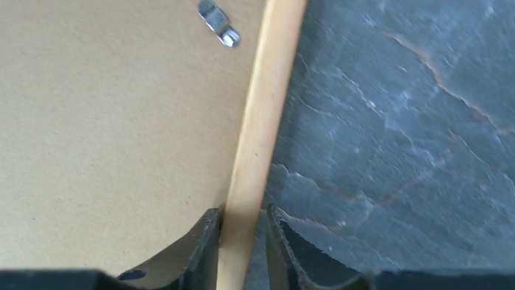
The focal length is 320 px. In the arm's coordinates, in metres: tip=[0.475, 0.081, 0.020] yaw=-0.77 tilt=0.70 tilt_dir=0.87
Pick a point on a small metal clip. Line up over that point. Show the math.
Small metal clip: at (216, 20)
Where the gripper would land: (242, 213)
Error right in the image ≈ -0.012 m
Error up in the image ≈ 0.087 m
Image right, in the arm's axes = (cos(yaw), sin(yaw)) = (cos(-0.77), sin(-0.77)) = (0.718, -0.696)
Image up, in the arm's axes = (-sin(yaw), cos(yaw)) = (0.696, 0.718)
Move = error right × image right + error up × image up = -0.012 × (0.718, -0.696) + 0.087 × (0.696, 0.718) = (0.052, 0.071) m
New position = tip + move = (0.475, 0.081) + (0.052, 0.071) = (0.527, 0.152) m
Length of the move = √(0.052² + 0.071²) = 0.088 m
Already lined up (within 0.02 m)? 0.088 ≥ 0.02, so no
